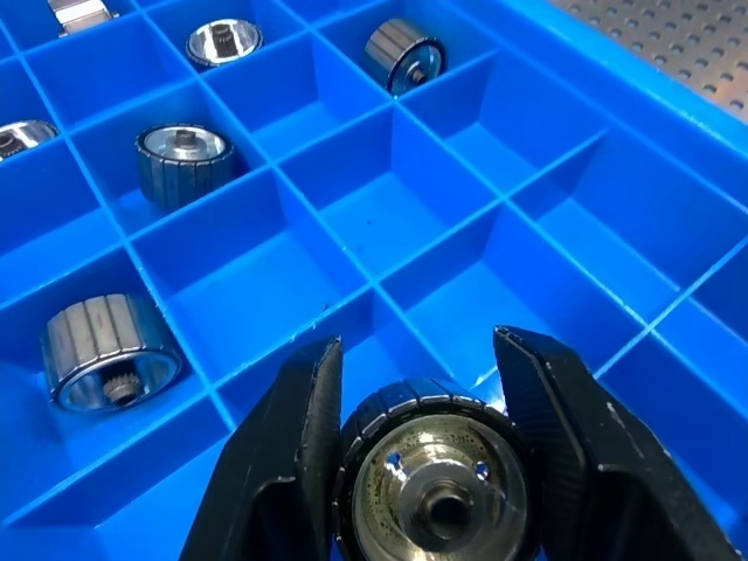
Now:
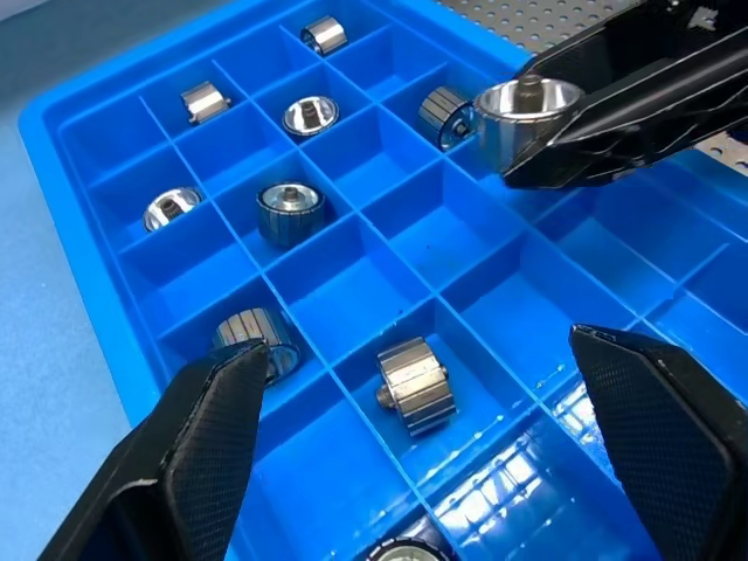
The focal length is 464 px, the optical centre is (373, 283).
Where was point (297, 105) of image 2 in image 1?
[207, 28]
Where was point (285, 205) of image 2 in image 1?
[177, 152]
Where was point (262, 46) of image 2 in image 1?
out of view
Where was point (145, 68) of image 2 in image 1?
out of view
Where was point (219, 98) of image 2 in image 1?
[100, 8]
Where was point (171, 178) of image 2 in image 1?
[20, 108]
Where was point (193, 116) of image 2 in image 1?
[64, 29]
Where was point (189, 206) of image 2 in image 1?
[35, 143]
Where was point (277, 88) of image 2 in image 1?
[181, 3]
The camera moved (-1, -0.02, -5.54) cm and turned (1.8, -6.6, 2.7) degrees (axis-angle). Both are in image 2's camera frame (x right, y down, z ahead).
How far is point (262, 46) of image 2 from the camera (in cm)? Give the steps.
Match in image 1: out of view, so can't triangulate
Depth: about 27.9 cm
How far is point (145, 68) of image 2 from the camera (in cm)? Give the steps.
Match in image 1: out of view, so can't triangulate
Depth: about 25.7 cm
